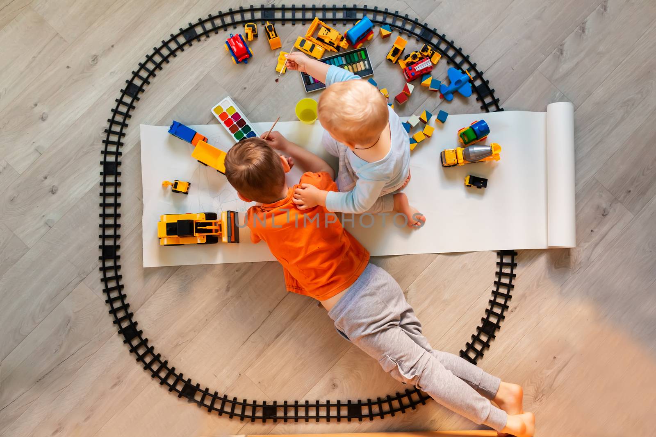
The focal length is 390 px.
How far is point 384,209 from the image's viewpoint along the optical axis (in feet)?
3.44

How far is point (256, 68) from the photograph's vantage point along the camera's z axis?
1.12 meters

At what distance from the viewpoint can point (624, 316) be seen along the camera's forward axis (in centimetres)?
111

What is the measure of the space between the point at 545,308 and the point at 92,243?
1.30m

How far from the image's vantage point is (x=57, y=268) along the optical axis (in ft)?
3.65

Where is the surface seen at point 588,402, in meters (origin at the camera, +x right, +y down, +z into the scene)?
(0.73, 0.52, 1.10)

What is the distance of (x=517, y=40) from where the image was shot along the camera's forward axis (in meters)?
1.12

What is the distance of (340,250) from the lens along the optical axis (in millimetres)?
983

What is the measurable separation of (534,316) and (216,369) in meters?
0.91

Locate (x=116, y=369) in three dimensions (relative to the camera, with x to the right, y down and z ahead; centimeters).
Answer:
(-59, 42, 110)

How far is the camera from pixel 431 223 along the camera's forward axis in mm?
1103

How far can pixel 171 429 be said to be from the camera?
109 cm

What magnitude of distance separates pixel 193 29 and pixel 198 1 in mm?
86

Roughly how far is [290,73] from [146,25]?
0.44 m

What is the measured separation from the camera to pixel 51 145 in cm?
112

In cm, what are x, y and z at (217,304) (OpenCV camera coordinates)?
(-31, 24, 111)

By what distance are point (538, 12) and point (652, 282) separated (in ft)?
2.73

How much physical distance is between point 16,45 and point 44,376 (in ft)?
3.09
